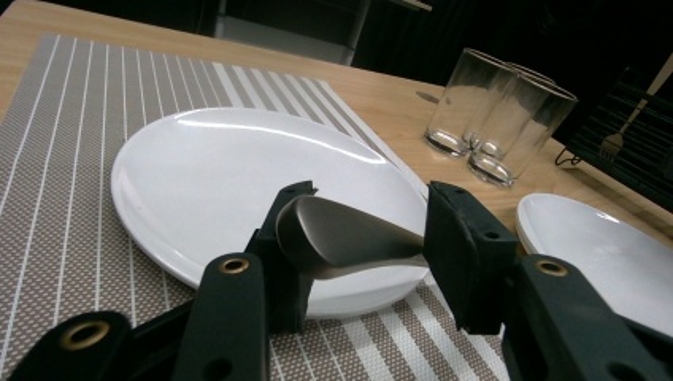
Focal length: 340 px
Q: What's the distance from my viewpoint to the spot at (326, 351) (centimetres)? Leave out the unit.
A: 15.7
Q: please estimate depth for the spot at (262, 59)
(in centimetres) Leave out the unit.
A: 47.0
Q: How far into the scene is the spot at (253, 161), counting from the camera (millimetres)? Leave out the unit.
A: 252
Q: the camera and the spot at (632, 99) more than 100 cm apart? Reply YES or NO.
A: NO
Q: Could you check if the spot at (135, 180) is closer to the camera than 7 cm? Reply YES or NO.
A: NO
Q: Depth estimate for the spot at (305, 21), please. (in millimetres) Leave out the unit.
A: 1917
